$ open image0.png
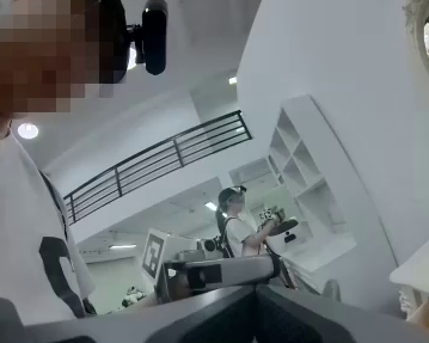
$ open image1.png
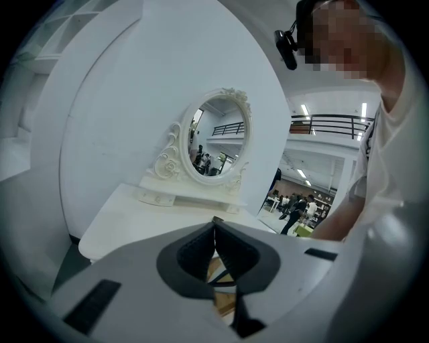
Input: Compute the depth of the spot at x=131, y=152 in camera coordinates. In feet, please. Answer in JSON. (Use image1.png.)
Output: {"value_ft": 1.5}
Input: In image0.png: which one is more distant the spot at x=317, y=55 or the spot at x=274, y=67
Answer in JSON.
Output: {"value": "spot at x=274, y=67"}
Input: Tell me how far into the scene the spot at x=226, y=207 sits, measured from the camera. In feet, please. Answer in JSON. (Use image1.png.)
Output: {"value_ft": 2.3}
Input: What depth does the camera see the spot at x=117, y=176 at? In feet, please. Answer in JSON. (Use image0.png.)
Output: {"value_ft": 10.8}
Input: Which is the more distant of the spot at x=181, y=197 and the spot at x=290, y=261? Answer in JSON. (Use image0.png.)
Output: {"value": "spot at x=181, y=197"}
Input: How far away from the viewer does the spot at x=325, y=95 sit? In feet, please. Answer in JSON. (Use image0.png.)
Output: {"value_ft": 3.5}
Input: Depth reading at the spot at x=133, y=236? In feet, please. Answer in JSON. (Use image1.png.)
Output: {"value_ft": 0.7}
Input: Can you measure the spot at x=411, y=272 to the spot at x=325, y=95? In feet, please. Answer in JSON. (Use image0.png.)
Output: {"value_ft": 3.8}
